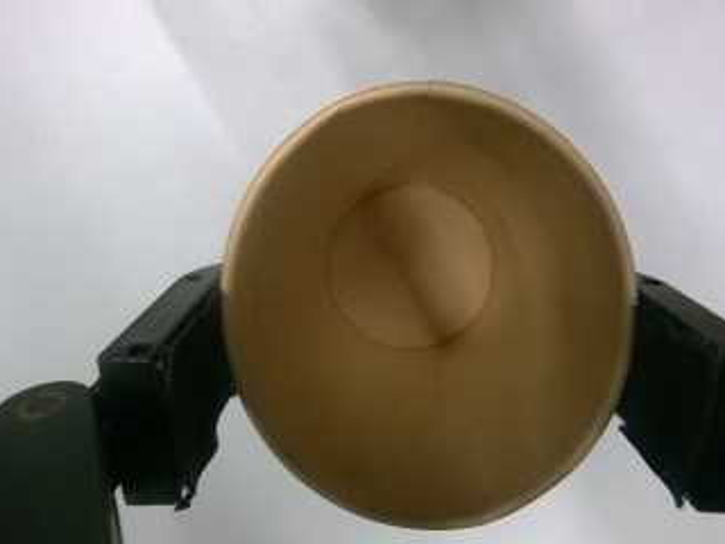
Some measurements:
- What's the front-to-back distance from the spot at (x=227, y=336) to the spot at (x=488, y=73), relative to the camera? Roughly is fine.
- 19 cm.
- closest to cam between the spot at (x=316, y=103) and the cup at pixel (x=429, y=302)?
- The cup at pixel (x=429, y=302).
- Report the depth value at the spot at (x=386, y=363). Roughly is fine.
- 14 cm.
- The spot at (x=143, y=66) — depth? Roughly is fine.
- 26 cm.
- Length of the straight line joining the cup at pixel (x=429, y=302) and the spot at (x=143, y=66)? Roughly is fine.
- 22 cm.
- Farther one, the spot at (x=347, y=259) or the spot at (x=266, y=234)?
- The spot at (x=347, y=259).
